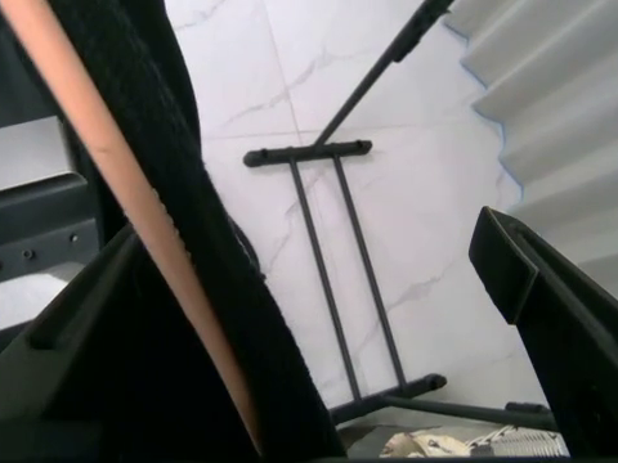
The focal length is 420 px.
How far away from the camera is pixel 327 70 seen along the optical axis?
1311 millimetres

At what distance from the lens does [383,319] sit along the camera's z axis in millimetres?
1161

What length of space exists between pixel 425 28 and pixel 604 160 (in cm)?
79.1

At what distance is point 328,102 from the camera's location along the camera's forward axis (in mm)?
1282

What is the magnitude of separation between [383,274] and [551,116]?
0.739 m

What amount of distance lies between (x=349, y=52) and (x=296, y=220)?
0.621m

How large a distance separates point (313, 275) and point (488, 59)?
3.237 ft

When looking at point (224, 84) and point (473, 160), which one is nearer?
point (224, 84)

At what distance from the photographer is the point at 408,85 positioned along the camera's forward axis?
1.420 m

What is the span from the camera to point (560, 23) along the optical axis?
121.5 cm

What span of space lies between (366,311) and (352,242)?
19.6 centimetres

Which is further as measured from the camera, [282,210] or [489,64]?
[489,64]

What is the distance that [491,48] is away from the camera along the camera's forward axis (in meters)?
1.424

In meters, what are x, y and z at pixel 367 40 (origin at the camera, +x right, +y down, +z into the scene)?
(0.195, -0.642, 1.401)

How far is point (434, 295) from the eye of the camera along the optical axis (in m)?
1.249

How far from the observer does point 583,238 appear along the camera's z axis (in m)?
1.295

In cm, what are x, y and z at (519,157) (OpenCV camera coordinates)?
(70.0, -24.7, 141.8)

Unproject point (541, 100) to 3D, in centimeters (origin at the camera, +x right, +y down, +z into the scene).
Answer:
(74.2, -41.9, 136.1)

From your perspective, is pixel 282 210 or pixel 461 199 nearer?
pixel 282 210

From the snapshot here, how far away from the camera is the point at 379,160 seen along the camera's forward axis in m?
1.298

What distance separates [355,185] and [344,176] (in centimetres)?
4.5
